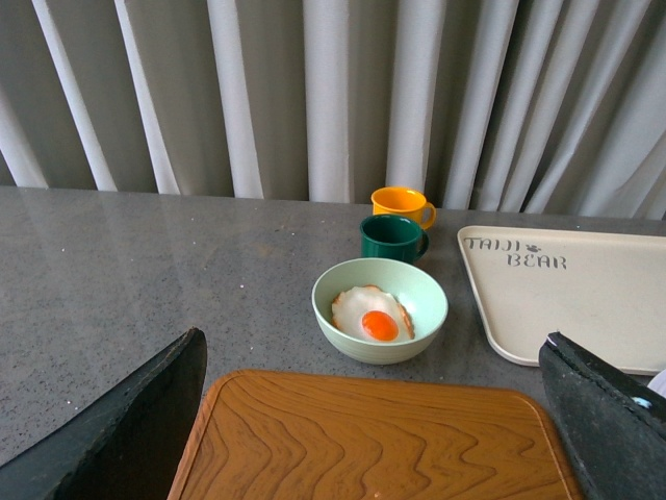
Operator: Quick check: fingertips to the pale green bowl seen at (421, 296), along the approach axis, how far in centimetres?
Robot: The pale green bowl: 27.5 centimetres.
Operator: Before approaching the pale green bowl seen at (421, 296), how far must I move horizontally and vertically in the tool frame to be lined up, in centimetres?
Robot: Go 8.4 centimetres right and 18.2 centimetres down.
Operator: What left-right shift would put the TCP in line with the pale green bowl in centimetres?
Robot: Roughly 8.4 centimetres right.
